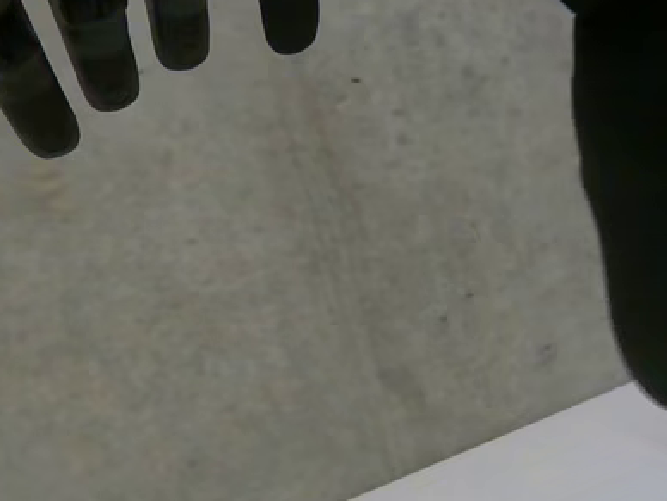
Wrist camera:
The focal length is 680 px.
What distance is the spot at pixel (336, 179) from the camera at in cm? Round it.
71 cm, roughly.
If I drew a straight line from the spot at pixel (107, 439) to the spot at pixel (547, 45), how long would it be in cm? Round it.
About 63 cm.
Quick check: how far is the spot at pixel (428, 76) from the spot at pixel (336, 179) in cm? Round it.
About 15 cm.
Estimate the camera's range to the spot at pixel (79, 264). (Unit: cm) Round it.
Close to 65 cm.
